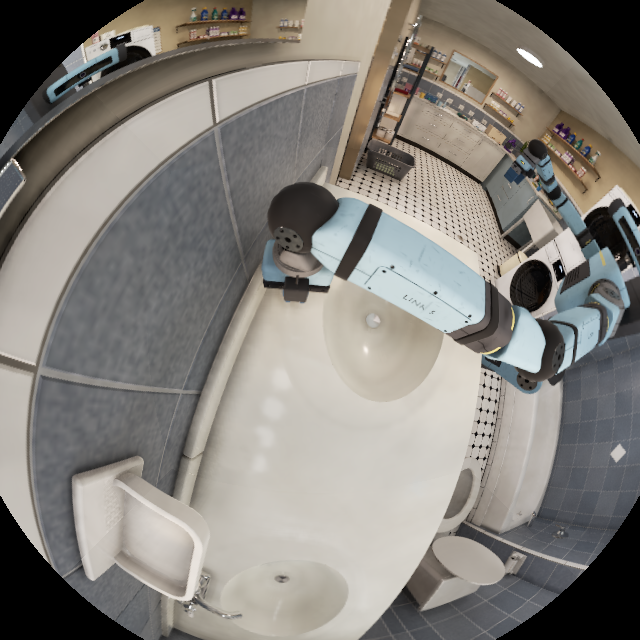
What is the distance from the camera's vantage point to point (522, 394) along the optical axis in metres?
1.178

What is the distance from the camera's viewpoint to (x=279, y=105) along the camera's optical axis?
17.1 cm

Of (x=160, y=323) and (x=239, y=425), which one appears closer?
(x=160, y=323)

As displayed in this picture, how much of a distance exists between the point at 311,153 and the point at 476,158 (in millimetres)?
3935

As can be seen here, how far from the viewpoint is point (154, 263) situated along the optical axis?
129 millimetres

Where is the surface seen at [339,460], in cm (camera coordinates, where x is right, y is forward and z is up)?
(3.6, 34.4, -25.7)

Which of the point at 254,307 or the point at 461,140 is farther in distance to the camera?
the point at 461,140

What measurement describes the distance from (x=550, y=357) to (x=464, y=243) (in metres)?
2.312

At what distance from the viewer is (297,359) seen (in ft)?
1.312

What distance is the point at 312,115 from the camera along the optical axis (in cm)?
27.3

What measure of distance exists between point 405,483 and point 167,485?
0.437 meters

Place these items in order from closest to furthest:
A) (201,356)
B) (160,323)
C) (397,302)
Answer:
(160,323) < (397,302) < (201,356)

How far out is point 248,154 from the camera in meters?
0.182

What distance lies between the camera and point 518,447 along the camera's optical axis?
98.6cm

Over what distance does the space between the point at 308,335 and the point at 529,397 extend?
6.230ft

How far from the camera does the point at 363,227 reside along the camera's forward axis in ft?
0.586

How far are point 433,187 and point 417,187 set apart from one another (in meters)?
0.330

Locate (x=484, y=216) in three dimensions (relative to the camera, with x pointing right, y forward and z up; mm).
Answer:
(2349, 2275, 1478)

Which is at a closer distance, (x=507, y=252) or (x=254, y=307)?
(x=254, y=307)

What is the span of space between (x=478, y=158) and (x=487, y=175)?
1.203 feet

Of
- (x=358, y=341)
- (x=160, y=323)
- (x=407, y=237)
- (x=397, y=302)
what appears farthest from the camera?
(x=358, y=341)

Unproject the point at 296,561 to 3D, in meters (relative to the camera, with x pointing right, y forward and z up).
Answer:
(-0.061, 0.320, -0.631)

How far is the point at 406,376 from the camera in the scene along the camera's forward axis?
46.5 cm
